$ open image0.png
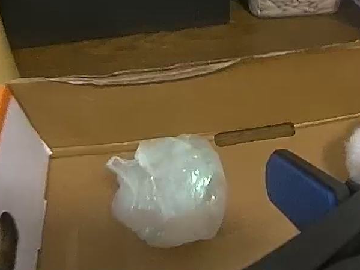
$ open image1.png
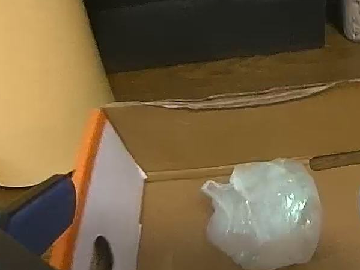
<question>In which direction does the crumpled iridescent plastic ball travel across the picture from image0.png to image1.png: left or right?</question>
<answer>Right</answer>
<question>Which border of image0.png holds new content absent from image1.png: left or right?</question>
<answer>Right</answer>
